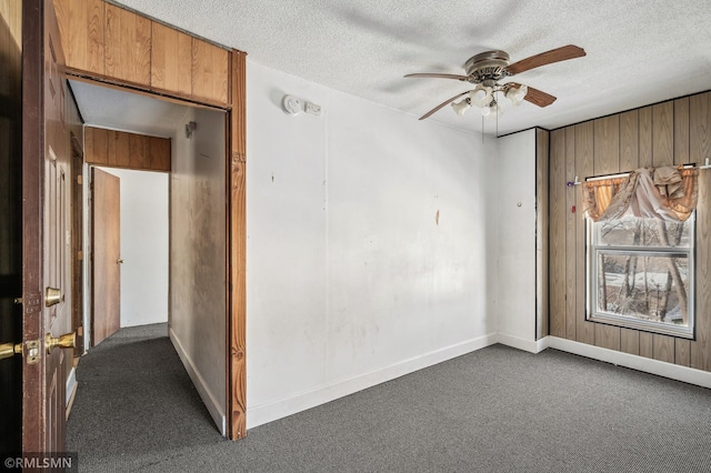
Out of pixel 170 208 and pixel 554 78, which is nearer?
pixel 554 78

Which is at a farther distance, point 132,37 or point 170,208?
point 170,208

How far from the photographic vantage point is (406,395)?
9.25ft

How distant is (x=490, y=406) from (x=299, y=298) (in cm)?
167

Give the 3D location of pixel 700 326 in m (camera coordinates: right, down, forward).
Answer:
(2.95, 0.77, 2.95)

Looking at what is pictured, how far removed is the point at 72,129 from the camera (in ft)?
9.30

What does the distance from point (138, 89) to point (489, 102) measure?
6.82 feet

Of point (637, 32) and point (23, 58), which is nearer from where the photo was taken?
point (23, 58)

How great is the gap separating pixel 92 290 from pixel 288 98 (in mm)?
3369

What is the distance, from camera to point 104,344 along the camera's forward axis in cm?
409

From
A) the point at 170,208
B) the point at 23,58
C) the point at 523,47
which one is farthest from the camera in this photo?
the point at 170,208

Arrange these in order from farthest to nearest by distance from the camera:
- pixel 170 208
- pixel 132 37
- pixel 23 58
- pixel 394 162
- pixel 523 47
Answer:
pixel 170 208
pixel 394 162
pixel 523 47
pixel 132 37
pixel 23 58

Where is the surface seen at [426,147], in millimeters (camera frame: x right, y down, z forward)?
(713, -904, 3490)

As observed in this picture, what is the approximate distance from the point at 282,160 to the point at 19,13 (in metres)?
1.44

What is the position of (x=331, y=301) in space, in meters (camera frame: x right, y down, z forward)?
(-0.19, 0.52, 2.79)

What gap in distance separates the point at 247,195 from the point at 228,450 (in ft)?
5.26

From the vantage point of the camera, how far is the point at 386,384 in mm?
3029

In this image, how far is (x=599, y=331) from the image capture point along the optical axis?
11.7ft

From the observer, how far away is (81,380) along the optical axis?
3051 millimetres

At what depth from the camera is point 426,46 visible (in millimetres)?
2156

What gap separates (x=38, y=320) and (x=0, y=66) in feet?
3.13

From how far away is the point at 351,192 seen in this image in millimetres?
2918

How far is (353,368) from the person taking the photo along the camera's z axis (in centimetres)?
291
